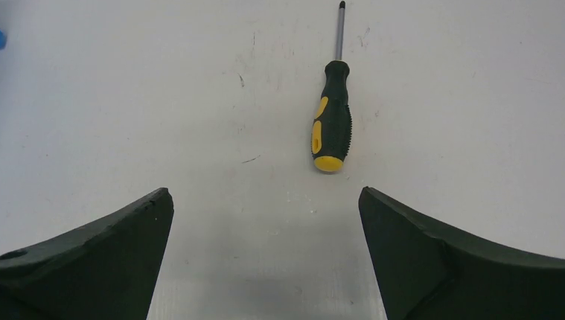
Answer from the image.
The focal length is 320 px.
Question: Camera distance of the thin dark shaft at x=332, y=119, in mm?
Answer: Depth: 211mm.

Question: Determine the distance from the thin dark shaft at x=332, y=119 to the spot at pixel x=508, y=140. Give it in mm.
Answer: About 121mm.

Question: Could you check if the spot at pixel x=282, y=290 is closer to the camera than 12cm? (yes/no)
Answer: No.

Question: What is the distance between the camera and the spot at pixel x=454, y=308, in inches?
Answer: Depth: 3.1in.

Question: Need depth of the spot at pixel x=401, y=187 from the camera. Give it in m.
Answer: Depth: 0.214m.

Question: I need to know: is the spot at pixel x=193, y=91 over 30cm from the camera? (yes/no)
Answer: No.

